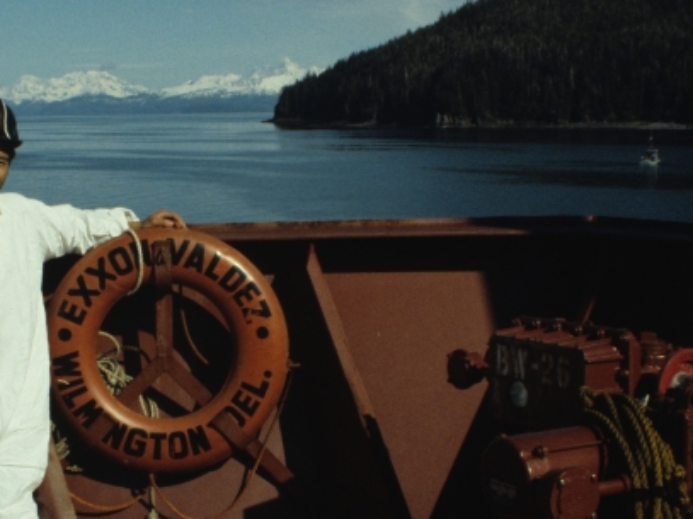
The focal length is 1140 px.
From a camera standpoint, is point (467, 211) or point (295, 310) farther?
point (467, 211)

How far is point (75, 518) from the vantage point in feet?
10.5

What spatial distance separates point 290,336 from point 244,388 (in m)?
0.40

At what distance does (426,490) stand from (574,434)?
1372 millimetres

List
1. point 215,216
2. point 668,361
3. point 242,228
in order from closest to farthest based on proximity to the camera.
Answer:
point 668,361
point 242,228
point 215,216

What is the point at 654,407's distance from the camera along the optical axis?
2478mm

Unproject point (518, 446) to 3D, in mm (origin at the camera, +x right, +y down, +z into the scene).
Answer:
(341, 374, 2320)

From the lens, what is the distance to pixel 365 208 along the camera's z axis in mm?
57928

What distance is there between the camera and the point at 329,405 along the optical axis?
3585 millimetres

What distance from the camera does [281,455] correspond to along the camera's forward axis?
3.63 m

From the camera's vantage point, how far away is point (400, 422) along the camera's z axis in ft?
12.3

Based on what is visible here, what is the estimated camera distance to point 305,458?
367 cm

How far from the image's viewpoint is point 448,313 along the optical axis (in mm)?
3811

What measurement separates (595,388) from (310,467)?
4.11 feet

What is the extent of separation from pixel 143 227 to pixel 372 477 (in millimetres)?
1005

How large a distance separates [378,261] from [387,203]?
56.9 m

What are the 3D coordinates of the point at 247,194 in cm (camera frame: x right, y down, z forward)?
(-559, -366, 6439)

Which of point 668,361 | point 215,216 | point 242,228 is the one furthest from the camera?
point 215,216

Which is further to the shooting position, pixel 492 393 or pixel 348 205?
pixel 348 205

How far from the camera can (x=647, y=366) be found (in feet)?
9.22

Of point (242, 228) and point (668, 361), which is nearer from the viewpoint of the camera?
point (668, 361)

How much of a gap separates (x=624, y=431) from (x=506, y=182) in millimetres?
66673

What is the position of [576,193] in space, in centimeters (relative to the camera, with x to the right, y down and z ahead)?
(1249, -363, 6384)
